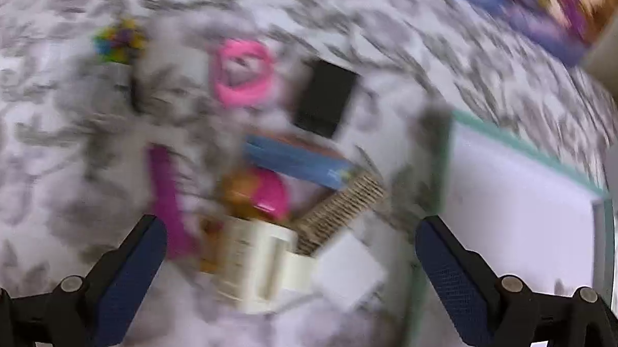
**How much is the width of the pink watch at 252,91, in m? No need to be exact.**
0.05 m.

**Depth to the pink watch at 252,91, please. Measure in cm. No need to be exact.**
24 cm.

